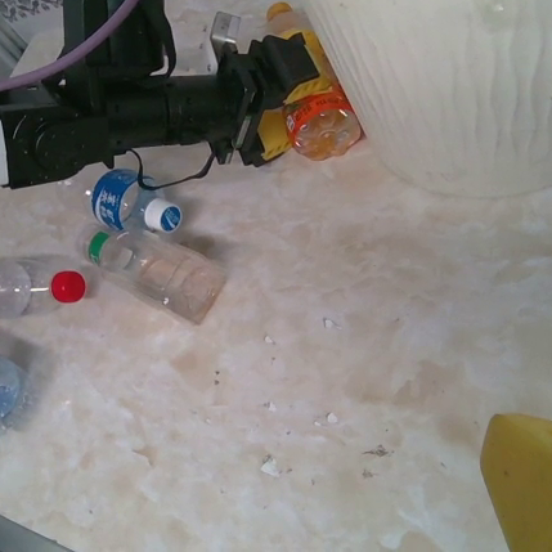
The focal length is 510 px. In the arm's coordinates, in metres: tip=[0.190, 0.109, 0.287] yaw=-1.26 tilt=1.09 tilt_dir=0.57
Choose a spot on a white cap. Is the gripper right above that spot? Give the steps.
White cap: pixel (161, 214)
Going straight down, the gripper lands at: (436, 530)
Offset right in the image ≈ -0.184 m
Offset up in the image ≈ 0.266 m
Image right, in the arm's axes = (cos(yaw), sin(yaw)) = (cos(-1.26), sin(-1.26)) = (0.306, -0.952)
Image up, in the arm's axes = (-sin(yaw), cos(yaw)) = (0.952, 0.306)
Move = offset right × image right + offset up × image up = -0.184 × (0.306, -0.952) + 0.266 × (0.952, 0.306) = (0.197, 0.257) m
Goal = tip + move = (0.190, 0.109) + (0.197, 0.257) = (0.387, 0.366) m
Distance to move = √(0.197² + 0.257²) = 0.324 m
Lined up (within 0.02 m)? 0.324 ≥ 0.02, so no
